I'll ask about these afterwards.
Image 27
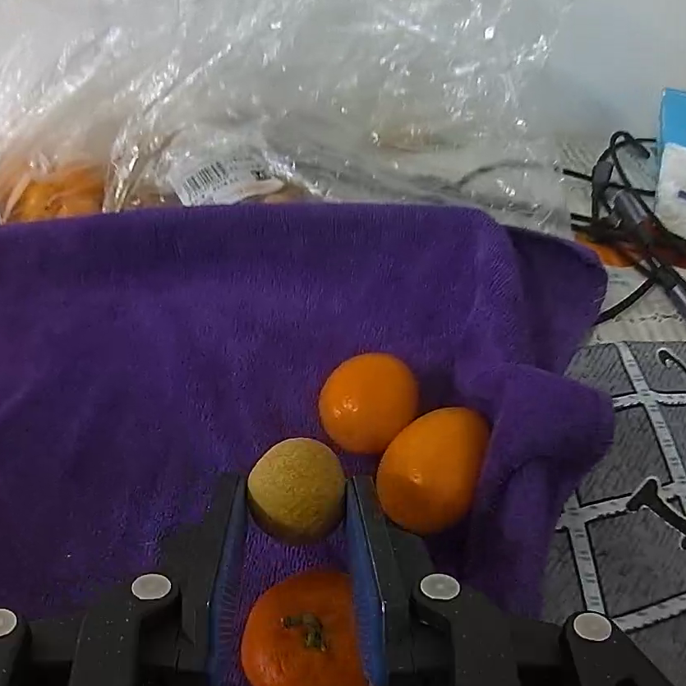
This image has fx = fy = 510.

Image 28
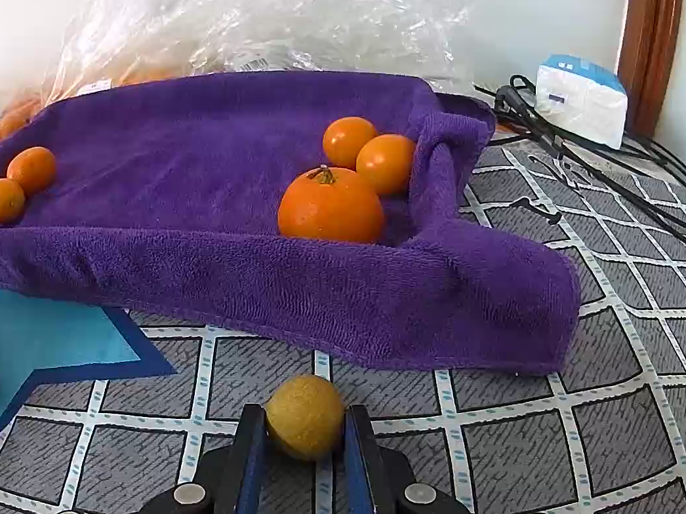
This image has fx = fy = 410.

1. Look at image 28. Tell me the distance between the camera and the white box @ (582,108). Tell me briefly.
Approximately 254 mm.
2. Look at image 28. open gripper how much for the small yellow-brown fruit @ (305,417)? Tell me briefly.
Somewhere near 23 mm.
